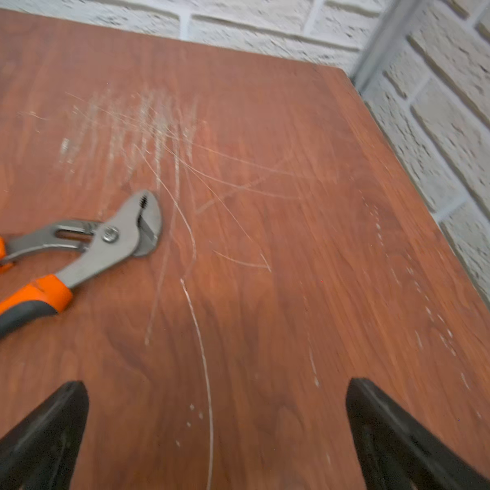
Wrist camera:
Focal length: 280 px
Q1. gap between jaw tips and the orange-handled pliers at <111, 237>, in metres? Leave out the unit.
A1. 0.110

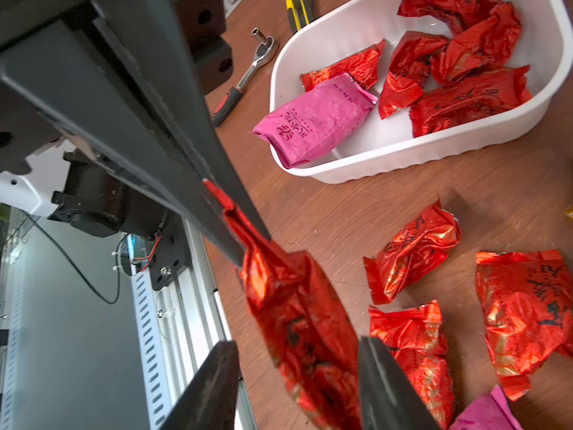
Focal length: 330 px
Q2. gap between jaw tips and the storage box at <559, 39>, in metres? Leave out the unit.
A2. 0.287

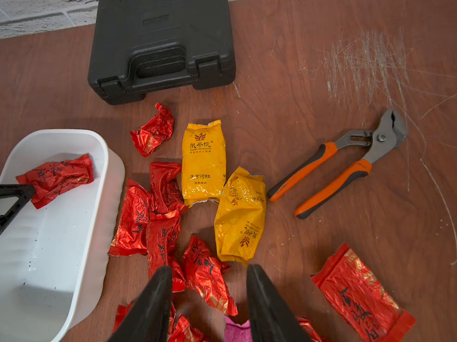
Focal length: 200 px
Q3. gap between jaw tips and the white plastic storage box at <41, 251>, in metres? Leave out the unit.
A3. 0.340

